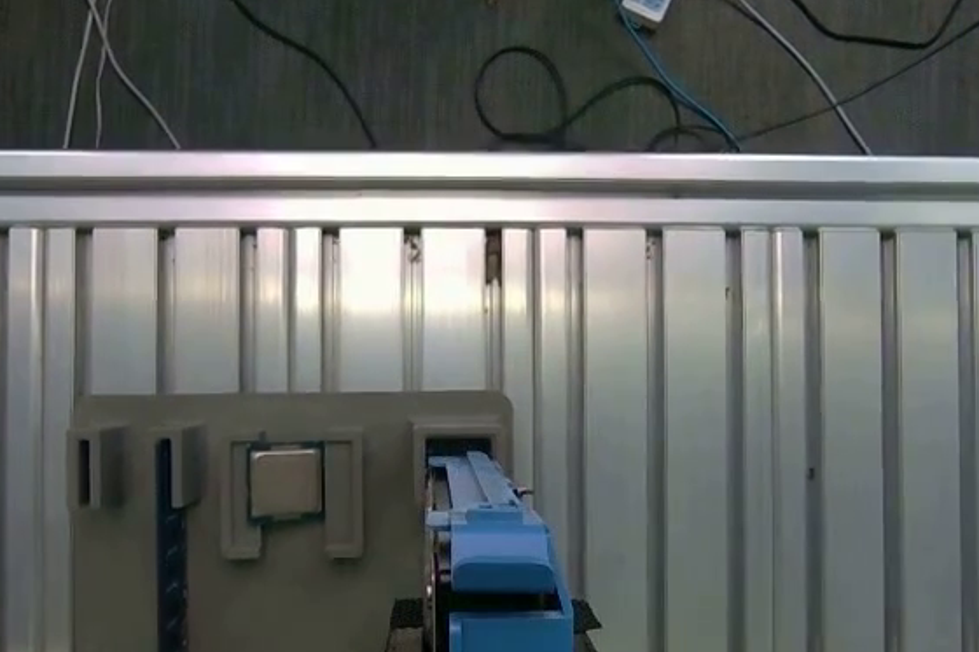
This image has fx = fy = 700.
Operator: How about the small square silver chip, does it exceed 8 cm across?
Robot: no
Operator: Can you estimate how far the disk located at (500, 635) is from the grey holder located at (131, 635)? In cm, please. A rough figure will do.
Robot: It's about 27 cm.
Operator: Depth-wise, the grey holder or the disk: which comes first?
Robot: Closer: the disk
